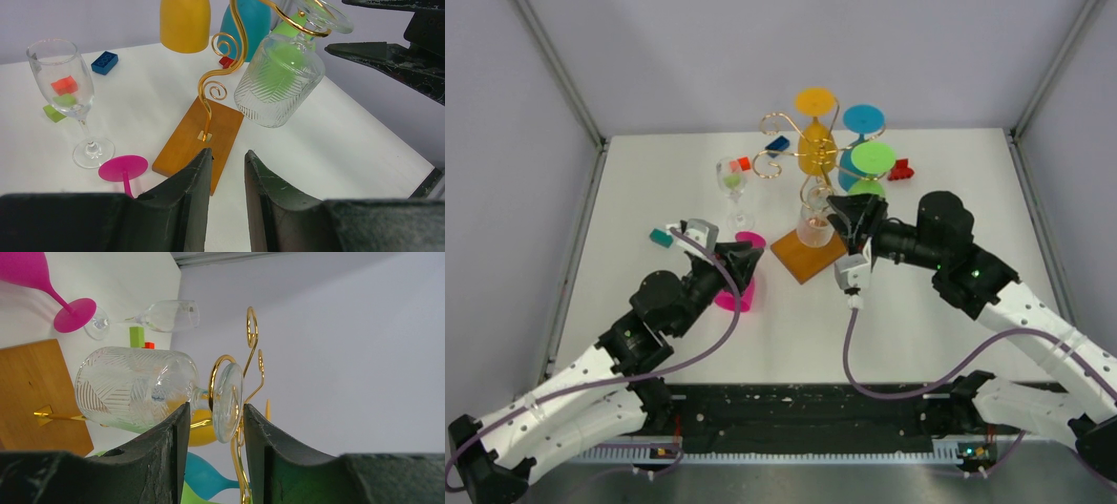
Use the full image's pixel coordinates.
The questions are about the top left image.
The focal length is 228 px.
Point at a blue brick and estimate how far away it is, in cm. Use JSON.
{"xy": [104, 62], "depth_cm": 53.9}
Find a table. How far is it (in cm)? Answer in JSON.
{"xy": [326, 158], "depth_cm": 52.9}
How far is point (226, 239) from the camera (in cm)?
36.7
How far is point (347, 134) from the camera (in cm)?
60.1
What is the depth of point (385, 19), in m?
0.636
